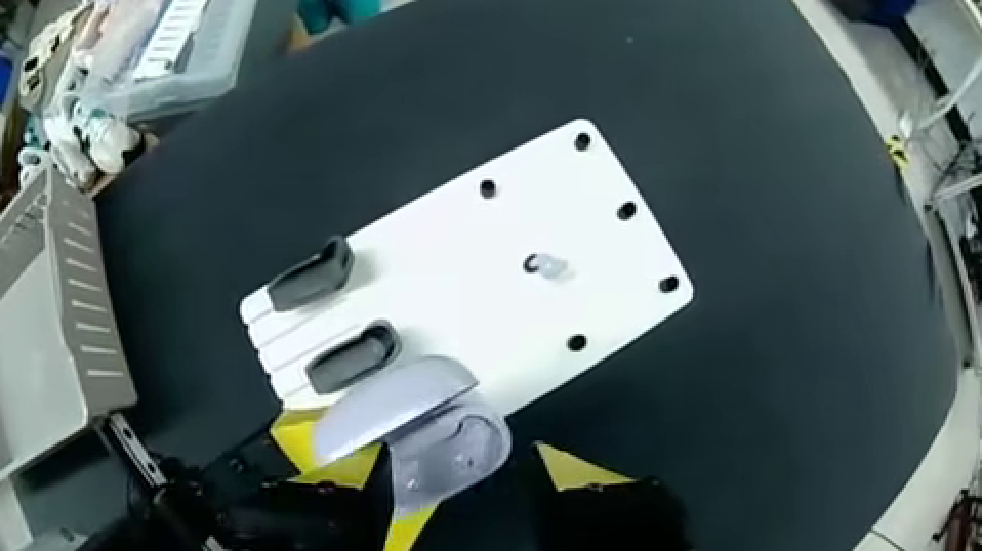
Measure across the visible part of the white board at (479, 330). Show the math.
True span ≈ 15.7 cm
Endpoints: (412, 204), (520, 406)
Span in pixels = sqrt((520 - 412)^2 + (406 - 204)^2) = 229 px
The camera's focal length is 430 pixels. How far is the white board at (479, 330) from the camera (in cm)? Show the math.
Depth = focal length * true span / span in pixels = 430 * 15.7 / 229 = 29.5 cm
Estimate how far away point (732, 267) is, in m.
0.291
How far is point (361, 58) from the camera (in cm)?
32.6
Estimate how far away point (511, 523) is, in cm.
27.2
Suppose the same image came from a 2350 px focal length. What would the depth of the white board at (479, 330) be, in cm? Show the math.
Depth = focal length * true span / span in pixels = 2350 * 15.7 / 229 = 161.1 cm
